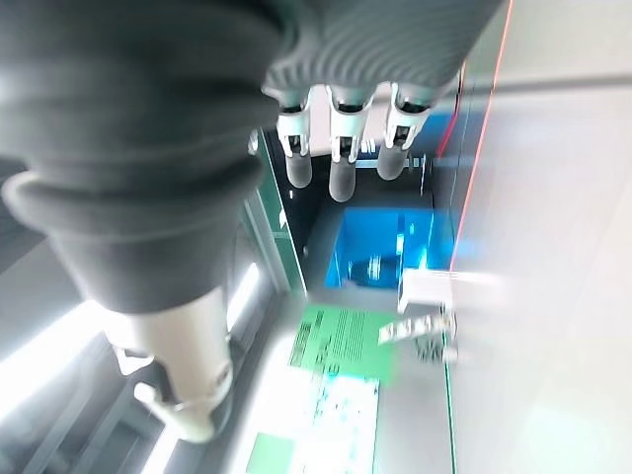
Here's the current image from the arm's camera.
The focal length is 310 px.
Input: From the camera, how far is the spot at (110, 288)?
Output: Roughly 0.064 m from the viewpoint.
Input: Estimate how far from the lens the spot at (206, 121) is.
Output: Looks like 0.056 m.
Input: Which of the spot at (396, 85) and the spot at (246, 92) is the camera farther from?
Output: That would be the spot at (396, 85).
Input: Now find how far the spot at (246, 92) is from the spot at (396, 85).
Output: Around 0.056 m, point to point.
